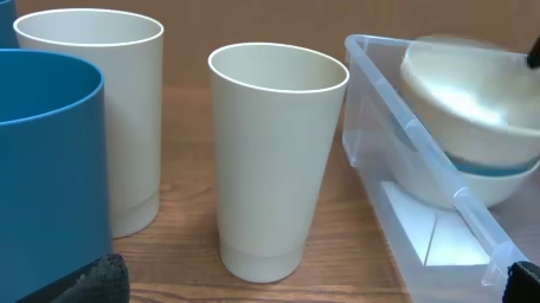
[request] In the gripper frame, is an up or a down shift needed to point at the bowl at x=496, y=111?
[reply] down
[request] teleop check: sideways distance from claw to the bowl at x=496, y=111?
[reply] right 21.7cm
